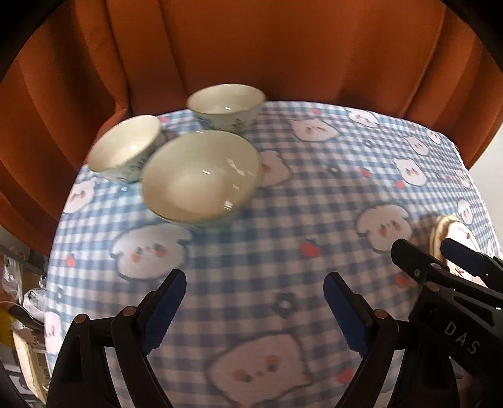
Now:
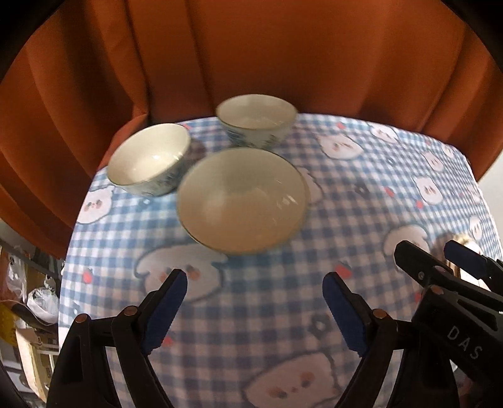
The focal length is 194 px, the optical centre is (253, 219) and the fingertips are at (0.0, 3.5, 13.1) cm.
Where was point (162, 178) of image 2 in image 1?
[134, 163]
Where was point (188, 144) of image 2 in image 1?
[159, 132]
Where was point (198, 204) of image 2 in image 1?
[162, 184]
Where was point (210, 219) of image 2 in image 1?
[172, 198]
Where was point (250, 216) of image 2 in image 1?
[211, 193]
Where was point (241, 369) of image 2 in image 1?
[204, 348]
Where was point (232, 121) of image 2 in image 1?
[200, 109]
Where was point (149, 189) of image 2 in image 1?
[123, 174]
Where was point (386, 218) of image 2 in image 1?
[360, 198]
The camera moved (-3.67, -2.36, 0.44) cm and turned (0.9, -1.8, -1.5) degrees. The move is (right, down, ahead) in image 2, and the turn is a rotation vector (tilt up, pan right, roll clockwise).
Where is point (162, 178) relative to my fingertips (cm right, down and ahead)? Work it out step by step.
In image 1: (134, 163)
Lens distortion: too large to triangulate
Depth ≈ 20.7 cm
Right of the camera ≈ -10.7 cm
Down from the camera ≈ -4.8 cm
Offset = (right, down, depth) − fingertips = (-10.7, -4.8, 20.7) − (0.0, 3.5, 13.1) = (-10.7, -8.3, 7.6) cm
If I closed now, would that point be between the fingertips? no
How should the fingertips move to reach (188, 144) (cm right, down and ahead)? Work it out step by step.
In image 1: (159, 132)
Lens distortion: too large to triangulate
Depth ≈ 22.1 cm
Right of the camera ≈ -8.1 cm
Down from the camera ≈ -9.4 cm
Offset = (right, down, depth) − fingertips = (-8.1, -9.4, 22.1) − (0.0, 3.5, 13.1) = (-8.1, -12.9, 9.0) cm
If I closed now, would that point be between the fingertips? no
